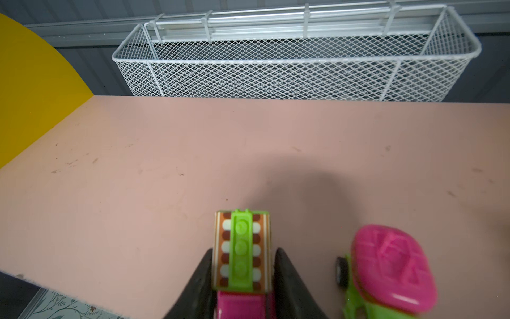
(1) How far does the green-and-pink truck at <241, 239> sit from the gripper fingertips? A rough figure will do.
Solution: 1 inch
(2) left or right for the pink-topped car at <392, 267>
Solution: Right
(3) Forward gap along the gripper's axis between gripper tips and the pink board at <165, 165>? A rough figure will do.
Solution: 3 inches
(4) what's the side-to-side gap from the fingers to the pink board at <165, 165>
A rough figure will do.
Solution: Left by 3 inches
